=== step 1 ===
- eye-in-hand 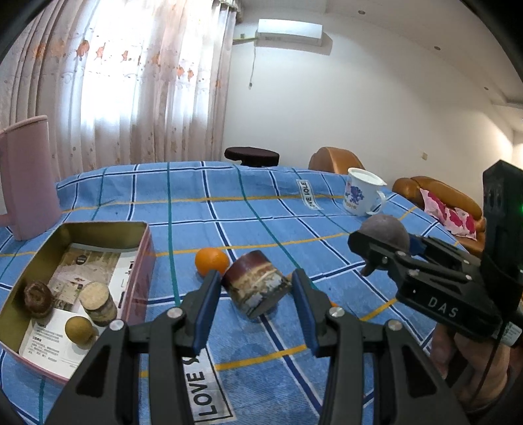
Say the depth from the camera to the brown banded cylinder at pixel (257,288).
0.102m
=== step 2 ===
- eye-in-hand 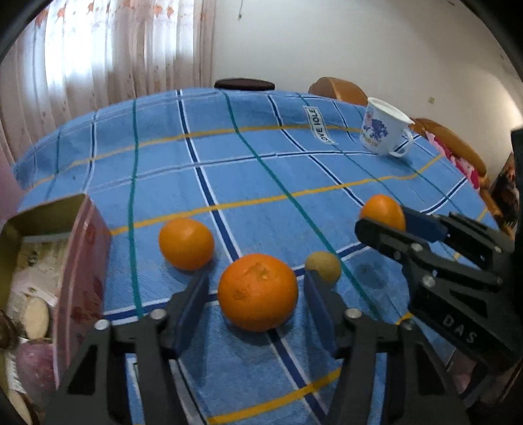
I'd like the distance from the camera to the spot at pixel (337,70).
1.793m
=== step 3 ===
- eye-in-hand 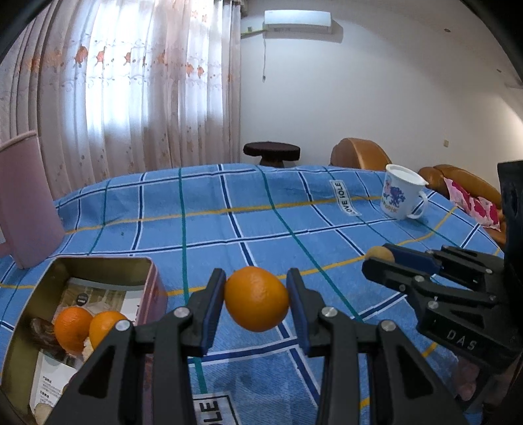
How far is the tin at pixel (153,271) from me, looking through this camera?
0.153m
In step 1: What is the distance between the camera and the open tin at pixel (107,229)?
0.202m
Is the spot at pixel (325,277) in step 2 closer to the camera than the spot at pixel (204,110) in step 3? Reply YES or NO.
YES
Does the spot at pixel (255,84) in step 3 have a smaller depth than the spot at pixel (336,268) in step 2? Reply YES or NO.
NO
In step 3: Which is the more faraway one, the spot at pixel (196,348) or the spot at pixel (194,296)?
The spot at pixel (194,296)
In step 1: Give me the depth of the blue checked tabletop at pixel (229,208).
0.376m
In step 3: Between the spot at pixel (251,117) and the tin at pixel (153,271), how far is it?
2.509m
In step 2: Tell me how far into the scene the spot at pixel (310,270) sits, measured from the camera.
0.114m
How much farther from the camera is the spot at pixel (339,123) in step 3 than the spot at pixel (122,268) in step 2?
2.019m
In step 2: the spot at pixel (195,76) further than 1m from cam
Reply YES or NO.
YES
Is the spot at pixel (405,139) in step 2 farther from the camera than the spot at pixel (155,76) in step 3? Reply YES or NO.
NO
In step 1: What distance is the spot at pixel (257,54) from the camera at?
2.012m
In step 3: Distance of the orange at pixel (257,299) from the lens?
0.095m
